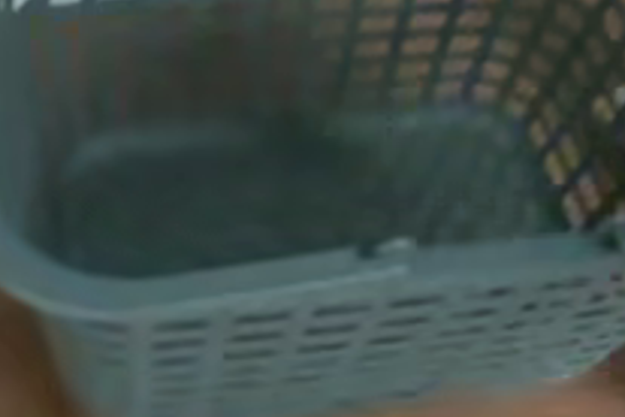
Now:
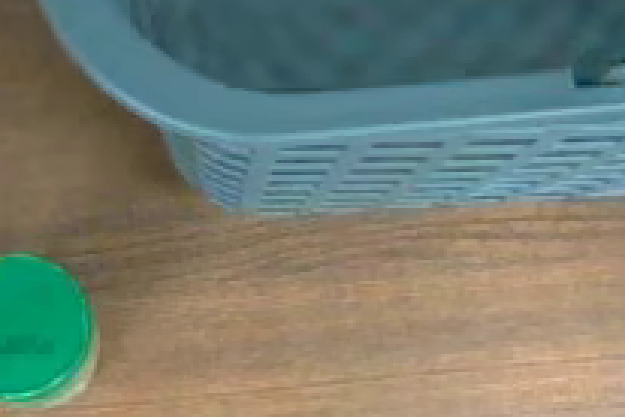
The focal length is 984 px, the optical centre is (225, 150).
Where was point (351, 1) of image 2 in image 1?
[221, 249]
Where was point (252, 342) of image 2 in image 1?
out of view
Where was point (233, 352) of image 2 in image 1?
out of view
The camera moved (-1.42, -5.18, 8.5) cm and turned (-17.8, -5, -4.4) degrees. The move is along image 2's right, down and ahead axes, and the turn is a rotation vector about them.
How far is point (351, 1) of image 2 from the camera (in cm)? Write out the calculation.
Match in image 1: (221, 249)
Lens distortion: small
Without the rotation = (221, 249) rotated by (17.8, 5, 4.4) degrees = (313, -57)
Shift in y = -57 - 1 = -58 px
Pixels from centre = -57 - 150 = -207 px
Depth = (focal length · move down - pixels from centre · move ahead) / shift = (984 · (-5.18) - (-207) · 8.5) / (-58) = (-5097.12 - (-1759.5)) / (-58) = -3337.62 / (-58) = 57.5 cm
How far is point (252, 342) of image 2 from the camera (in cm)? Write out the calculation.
Match in image 1: out of view, so can't triangulate
Depth by eye ≈ 53.2 cm
